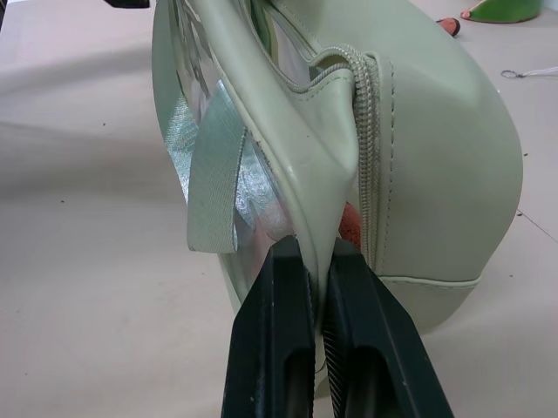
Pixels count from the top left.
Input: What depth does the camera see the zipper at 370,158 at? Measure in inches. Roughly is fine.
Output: Roughly 4 inches.
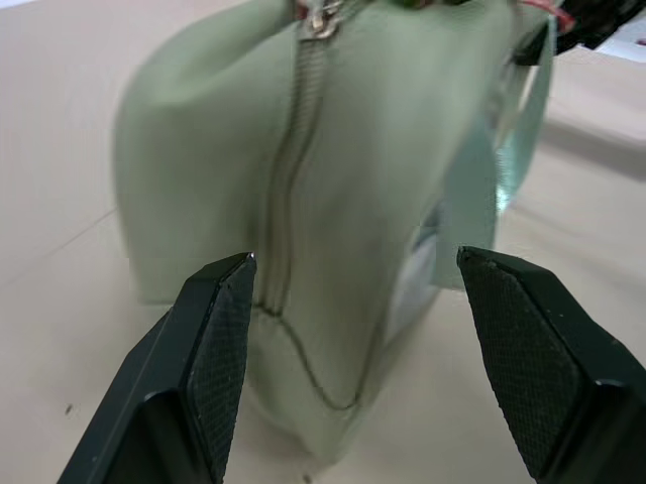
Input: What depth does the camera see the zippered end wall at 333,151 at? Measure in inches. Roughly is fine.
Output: Roughly 3 inches.
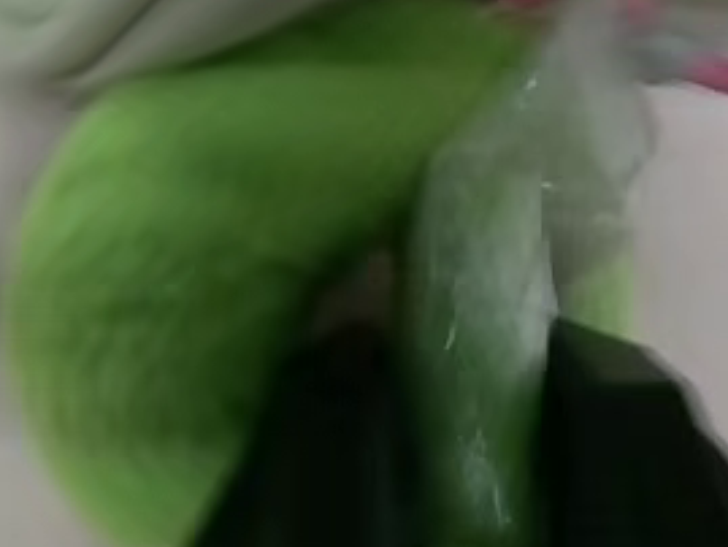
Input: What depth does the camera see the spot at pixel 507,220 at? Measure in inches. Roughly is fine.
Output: Roughly 3 inches.
